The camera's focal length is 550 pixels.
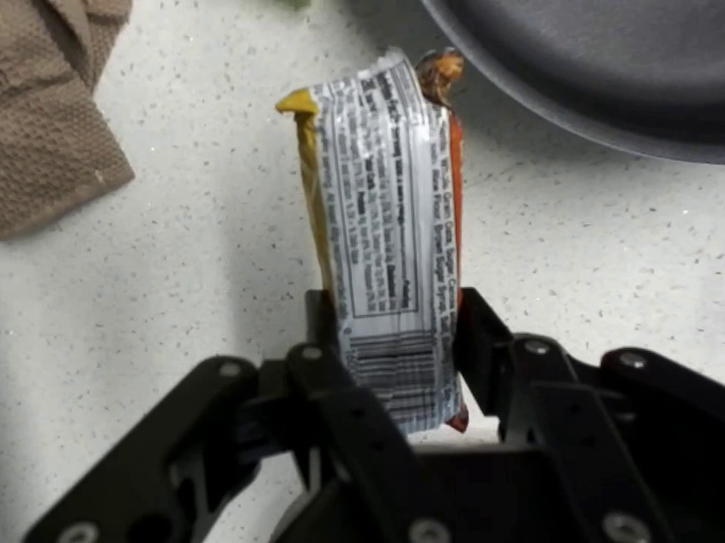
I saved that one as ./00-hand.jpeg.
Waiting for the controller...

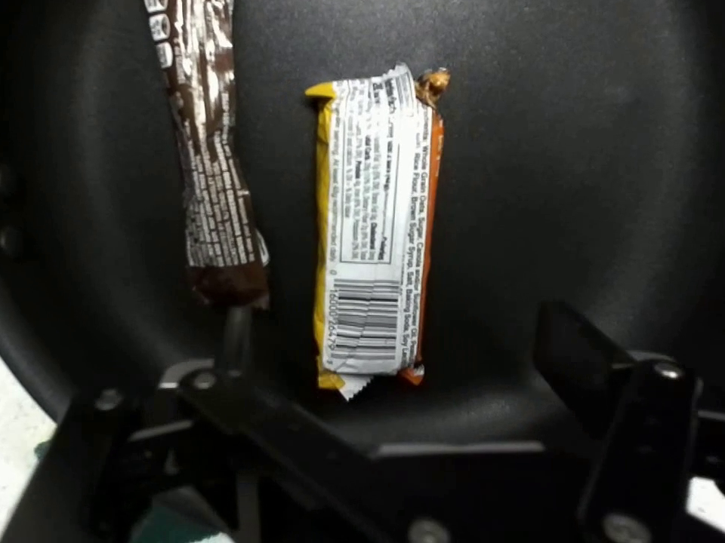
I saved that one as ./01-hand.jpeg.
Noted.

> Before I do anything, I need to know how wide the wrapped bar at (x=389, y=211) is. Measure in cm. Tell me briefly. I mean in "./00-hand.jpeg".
3.9 centimeters or so.
